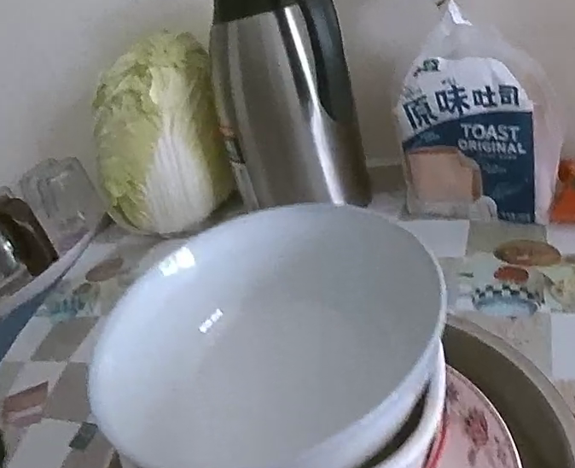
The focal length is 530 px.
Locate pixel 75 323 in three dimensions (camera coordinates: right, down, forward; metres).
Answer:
(-0.217, 0.073, 0.498)

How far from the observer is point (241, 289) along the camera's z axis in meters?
0.201

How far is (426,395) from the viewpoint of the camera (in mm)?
143

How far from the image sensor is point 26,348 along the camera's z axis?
0.494m

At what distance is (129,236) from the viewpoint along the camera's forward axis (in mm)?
623

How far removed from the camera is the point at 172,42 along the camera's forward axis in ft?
1.633

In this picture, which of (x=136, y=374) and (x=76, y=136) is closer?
(x=136, y=374)

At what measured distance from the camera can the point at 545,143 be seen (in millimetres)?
389

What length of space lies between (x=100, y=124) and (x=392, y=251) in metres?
0.423

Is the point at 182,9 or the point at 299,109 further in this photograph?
the point at 182,9

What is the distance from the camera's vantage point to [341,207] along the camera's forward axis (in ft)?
0.638

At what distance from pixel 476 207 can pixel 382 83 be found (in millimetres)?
202

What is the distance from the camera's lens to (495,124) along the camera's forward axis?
38.9 centimetres

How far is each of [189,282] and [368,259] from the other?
0.222 ft

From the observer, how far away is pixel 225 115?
47.8cm

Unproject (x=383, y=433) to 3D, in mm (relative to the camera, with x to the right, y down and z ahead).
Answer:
(24, 51, 126)

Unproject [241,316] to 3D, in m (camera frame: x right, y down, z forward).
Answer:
(-0.018, 0.030, 0.197)

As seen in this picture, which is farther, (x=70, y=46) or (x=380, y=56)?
(x=70, y=46)

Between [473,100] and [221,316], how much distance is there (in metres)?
0.290

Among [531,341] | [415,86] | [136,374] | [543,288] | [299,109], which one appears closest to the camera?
[136,374]

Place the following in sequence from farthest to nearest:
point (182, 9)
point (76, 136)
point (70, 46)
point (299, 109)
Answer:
point (76, 136), point (70, 46), point (182, 9), point (299, 109)

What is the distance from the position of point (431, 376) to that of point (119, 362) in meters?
0.101

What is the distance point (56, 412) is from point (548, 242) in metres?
0.430
